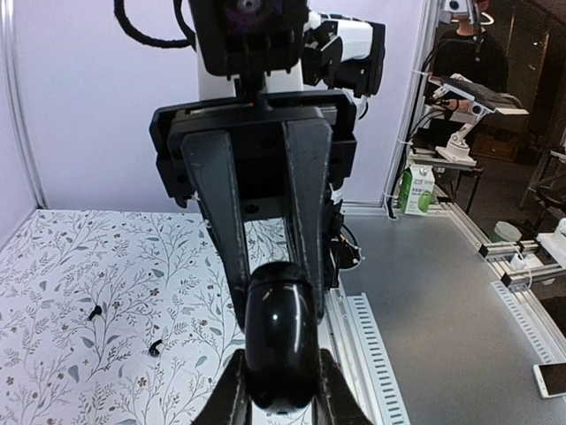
**How far are point (x=524, y=181) and point (x=265, y=98) from each other?
1: 233.4 centimetres 2: 477.2 centimetres**
2

**Please tell me the depth of point (x=313, y=235) as seen from the camera.
1: 10.9 centimetres 2: 23.0 centimetres**
1

**How far away from the viewer does point (x=265, y=98) sit?
1: 31.7 centimetres 2: 13.7 centimetres 3: 20.9 centimetres 4: 9.0 centimetres**
2

**So is point (x=422, y=408) further from the camera than 73 centimetres, would you say?
1: No 2: Yes**
1

**Please compare point (x=37, y=315) and point (x=524, y=181) and say which is nearer to the camera.
1: point (x=524, y=181) 2: point (x=37, y=315)**
2

